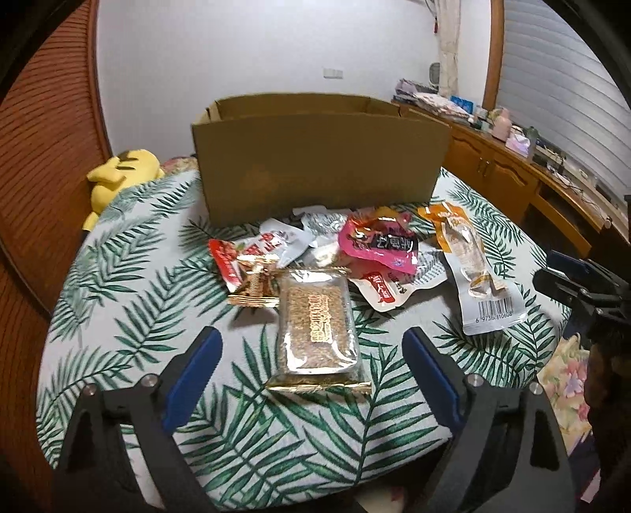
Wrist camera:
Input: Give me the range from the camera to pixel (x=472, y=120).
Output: 1.270m
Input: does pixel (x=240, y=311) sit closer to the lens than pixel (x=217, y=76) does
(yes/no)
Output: Yes
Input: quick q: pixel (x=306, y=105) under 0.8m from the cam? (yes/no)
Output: Yes
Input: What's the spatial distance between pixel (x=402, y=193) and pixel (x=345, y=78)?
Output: 1.971m
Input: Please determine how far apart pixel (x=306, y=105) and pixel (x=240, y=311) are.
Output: 0.387m
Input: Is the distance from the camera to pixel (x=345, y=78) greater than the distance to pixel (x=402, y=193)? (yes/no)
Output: Yes
